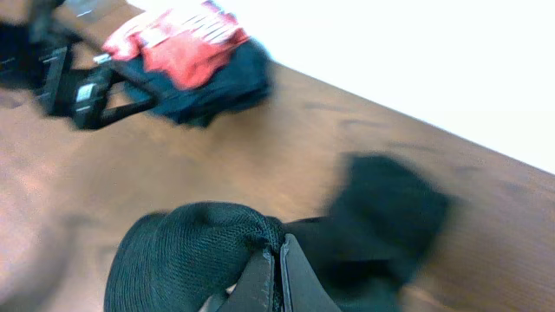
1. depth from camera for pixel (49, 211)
Estimated at 52.5 centimeters.
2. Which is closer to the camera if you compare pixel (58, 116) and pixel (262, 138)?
Closer: pixel (58, 116)
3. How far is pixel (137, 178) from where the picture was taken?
Around 55.8 centimeters.
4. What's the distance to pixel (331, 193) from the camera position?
Somewhere near 52.2 centimeters.
